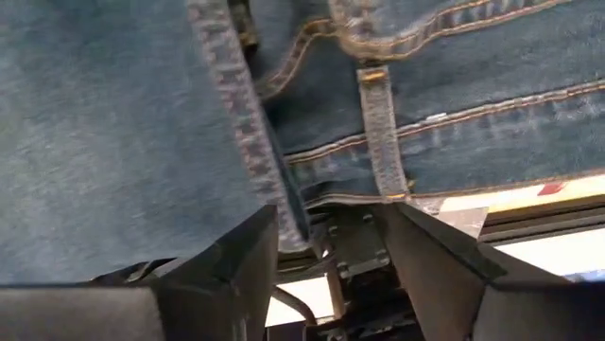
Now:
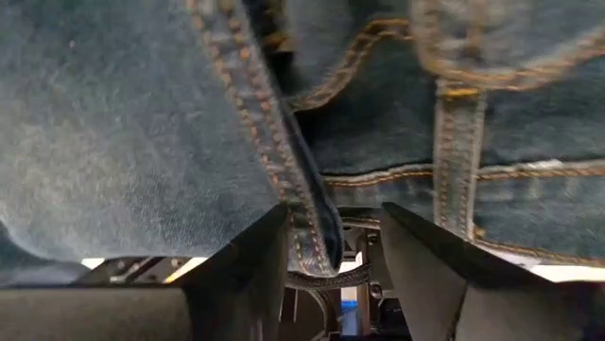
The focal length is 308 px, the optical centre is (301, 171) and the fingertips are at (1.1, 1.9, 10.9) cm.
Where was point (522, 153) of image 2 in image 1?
[422, 113]
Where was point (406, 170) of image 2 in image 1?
[348, 141]
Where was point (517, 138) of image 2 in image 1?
[416, 103]
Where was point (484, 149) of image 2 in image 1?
[397, 113]
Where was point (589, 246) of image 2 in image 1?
[483, 177]
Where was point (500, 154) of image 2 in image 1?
[408, 116]
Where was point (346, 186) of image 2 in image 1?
[305, 161]
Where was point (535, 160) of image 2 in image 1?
[431, 116]
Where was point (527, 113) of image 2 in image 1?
[418, 88]
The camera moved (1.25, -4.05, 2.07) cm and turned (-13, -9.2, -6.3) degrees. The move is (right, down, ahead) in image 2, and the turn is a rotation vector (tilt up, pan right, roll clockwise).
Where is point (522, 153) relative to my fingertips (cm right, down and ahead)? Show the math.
Match in image 1: (422, 113)
Lens distortion: small
Corrected for the turn = (422, 113) rotated by (13, 9.2, 6.3) degrees = (506, 47)
Shift in y = 47 - 153 = -106 px
Pixels from centre = 47 - 171 = -124 px
Depth = (focal length * move down - pixels from centre * move ahead) / shift = (308 * (-4.05) - (-124) * 2.07) / (-106) = (-1247.4 - (-256.68)) / (-106) = -990.72 / (-106) = 9.3 cm
Right of the camera = (x - centre x) * depth / focal length = (522 - 301) * 9.3 / 308 = 6.7 cm
Down from the camera = (y - centre y) * depth / focal length = (153 - 171) * 9.3 / 308 = -0.5 cm
Offset = (right, down, depth) - fingertips = (6.7, -0.5, 9.3) - (1.1, 1.9, 10.9) = (5.6, -2.4, -1.6) cm
Between the fingers? no
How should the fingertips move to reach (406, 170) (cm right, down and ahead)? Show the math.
Match in image 1: (348, 141)
Lens distortion: small
Corrected for the turn = (348, 141) rotated by (13, 9.2, 6.3) degrees = (412, 74)
Shift in y = 74 - 170 = -96 px
Pixels from centre = 74 - 171 = -97 px
Depth = (focal length * move down - pixels from centre * move ahead) / shift = (308 * (-4.05) - (-97) * 2.07) / (-96) = (-1247.4 - (-200.79)) / (-96) = -1046.61 / (-96) = 10.9 cm
Right of the camera = (x - centre x) * depth / focal length = (406 - 301) * 10.9 / 308 = 3.7 cm
Down from the camera = (y - centre y) * depth / focal length = (170 - 171) * 10.9 / 308 = 0.0 cm
Offset = (right, down, depth) - fingertips = (3.7, 0.0, 10.9) - (1.1, 1.9, 10.9) = (2.6, -1.9, 0.0) cm
Between the fingers? maybe
